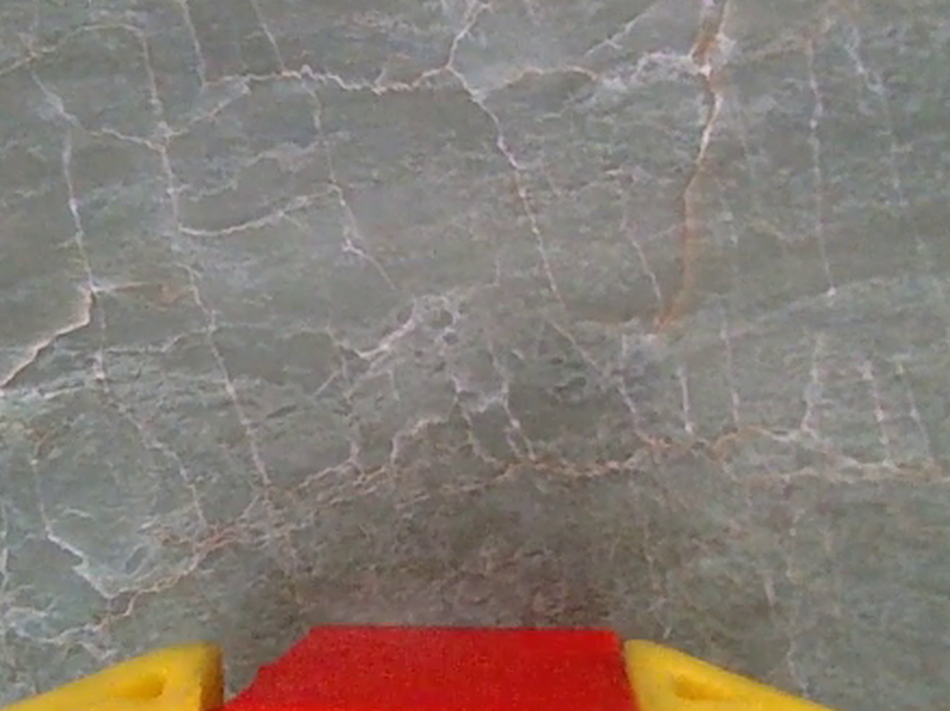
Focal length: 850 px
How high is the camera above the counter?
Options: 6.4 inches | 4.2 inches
4.2 inches
